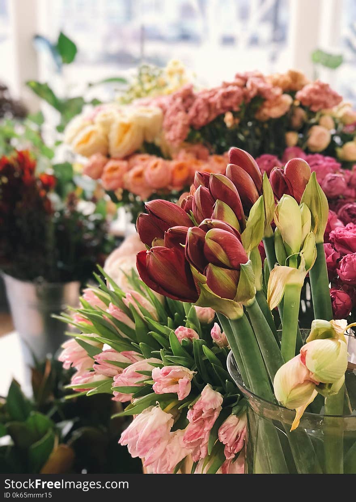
* **sensor-to-pale yellow amaryllis bud at (294, 387) distance:** 99.9 centimeters
* **distance from camera to the green amaryllis bud at (316, 207):** 113.5 centimeters
* **3D distance between the green flower stem at (333, 434) and the pale yellow amaryllis bud at (294, 387):** 13.4 centimeters
* **the red amaryllis bud at (167, 273) camera depth:** 102.6 centimeters
* **more distant: pixel (222, 242) or pixel (351, 291):** pixel (351, 291)
* **distance from the red amaryllis bud at (167, 273) to the green amaryllis bud at (316, 207):** 24.9 centimeters
